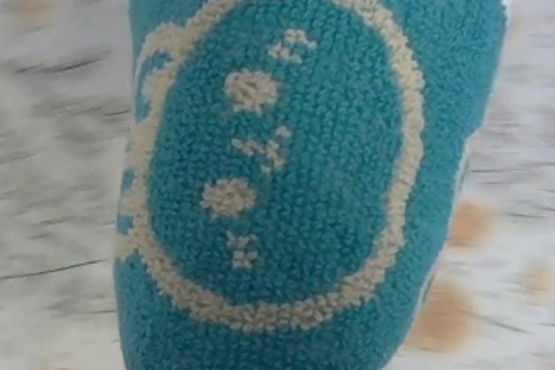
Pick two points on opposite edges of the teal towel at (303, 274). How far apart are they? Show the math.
Physical span ≈ 4.6 cm
Endpoints: (115, 268), (427, 278)
Span in pixels = √((427 − 115)² + (278 − 268)²) = 312 px
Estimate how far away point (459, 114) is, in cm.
10.6
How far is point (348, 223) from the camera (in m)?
0.10
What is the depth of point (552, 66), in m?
0.30
